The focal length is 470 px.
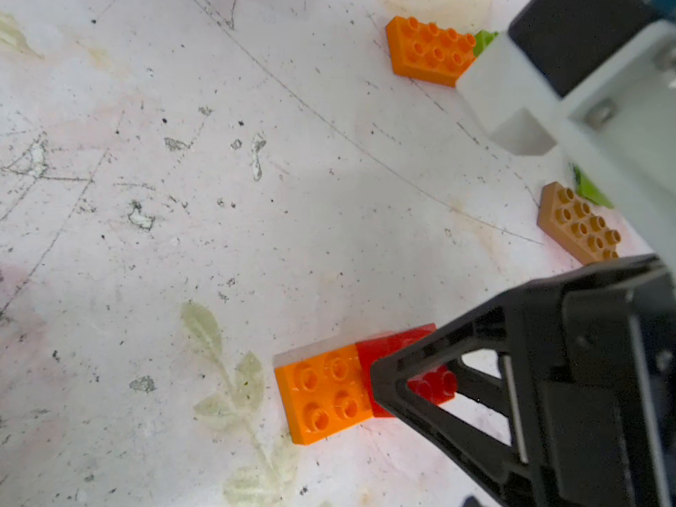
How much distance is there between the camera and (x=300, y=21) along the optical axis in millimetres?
268

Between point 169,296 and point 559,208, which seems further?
point 559,208

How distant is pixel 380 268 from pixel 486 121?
0.343 feet

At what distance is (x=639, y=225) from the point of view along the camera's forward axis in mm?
136

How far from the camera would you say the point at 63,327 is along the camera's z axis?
156mm

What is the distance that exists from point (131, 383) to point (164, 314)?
0.094 feet

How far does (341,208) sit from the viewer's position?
0.25 m

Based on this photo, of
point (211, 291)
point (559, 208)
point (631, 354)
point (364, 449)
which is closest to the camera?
point (631, 354)

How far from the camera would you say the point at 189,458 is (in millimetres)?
172

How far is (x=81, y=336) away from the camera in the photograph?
6.26 inches

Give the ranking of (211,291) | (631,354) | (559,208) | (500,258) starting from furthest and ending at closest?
(559,208) → (500,258) → (211,291) → (631,354)

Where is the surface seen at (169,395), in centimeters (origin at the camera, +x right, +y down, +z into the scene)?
(-6.6, 5.2, 17.4)

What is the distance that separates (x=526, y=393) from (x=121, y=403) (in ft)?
0.43

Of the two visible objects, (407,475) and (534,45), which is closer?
(534,45)

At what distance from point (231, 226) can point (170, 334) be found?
0.180 feet

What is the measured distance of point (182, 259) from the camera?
19.1 centimetres

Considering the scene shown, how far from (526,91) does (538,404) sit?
84mm

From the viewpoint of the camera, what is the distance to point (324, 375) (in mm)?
206

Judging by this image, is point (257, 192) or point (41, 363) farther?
point (257, 192)

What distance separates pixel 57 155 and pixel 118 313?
6.4 cm

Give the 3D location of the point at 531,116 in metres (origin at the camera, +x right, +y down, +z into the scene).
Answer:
(0.055, -0.038, 0.158)

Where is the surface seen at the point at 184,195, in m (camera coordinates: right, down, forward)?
(-0.068, -0.024, 0.199)

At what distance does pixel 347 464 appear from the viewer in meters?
0.21
